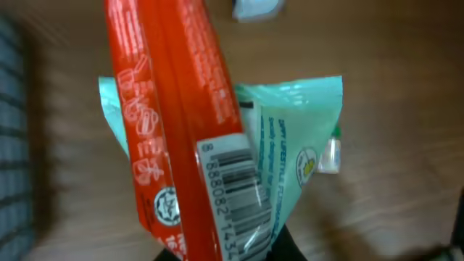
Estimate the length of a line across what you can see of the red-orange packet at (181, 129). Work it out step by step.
Actual size ~ 3.1 cm
Edge pixels: (127, 139), (239, 120)
Size in the image = sqrt((239 - 127)**2 + (139 - 120)**2) = 114 px
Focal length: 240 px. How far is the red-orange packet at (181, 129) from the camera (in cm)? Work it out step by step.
Depth = focal length * actual size / size in the image = 240 * 3.1 / 114 = 6.5 cm
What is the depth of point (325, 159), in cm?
38.5
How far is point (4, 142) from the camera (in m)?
0.27
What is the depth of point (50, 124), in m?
0.33
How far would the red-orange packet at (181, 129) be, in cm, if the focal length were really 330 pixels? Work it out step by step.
Depth = focal length * actual size / size in the image = 330 * 3.1 / 114 = 9.0 cm
